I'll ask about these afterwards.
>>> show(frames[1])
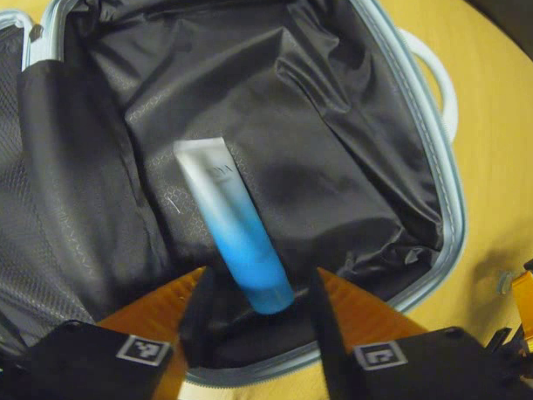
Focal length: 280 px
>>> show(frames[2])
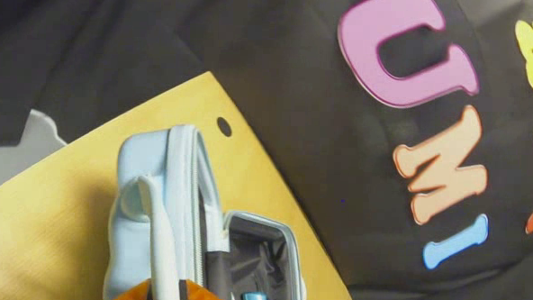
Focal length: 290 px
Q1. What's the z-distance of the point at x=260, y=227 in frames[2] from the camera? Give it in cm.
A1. It's roughly 46.5 cm from the lens.

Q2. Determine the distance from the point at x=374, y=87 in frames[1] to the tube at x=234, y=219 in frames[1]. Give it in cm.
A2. Around 14.9 cm.

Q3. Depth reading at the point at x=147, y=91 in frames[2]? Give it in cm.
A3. 81.7 cm, roughly.

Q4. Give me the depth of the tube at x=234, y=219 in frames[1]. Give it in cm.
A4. Close to 16.7 cm.

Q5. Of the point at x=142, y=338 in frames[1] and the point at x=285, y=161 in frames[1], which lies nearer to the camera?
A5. It looks like the point at x=142, y=338 in frames[1] is nearer.

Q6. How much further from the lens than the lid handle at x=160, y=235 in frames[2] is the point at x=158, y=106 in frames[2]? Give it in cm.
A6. It's 36.0 cm deeper.

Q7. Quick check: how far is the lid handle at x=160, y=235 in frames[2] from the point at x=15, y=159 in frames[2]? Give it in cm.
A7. approx 103.4 cm

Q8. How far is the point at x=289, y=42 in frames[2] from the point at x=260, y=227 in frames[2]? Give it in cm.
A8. Approximately 48.0 cm.

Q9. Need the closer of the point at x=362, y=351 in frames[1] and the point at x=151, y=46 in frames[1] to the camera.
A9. The point at x=362, y=351 in frames[1] is closest.

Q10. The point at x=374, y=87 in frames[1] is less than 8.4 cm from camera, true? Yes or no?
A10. No

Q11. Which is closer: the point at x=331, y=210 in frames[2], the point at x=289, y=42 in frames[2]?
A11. The closer one is the point at x=289, y=42 in frames[2].

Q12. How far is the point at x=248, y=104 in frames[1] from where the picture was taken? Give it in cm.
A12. 18.9 cm or so.

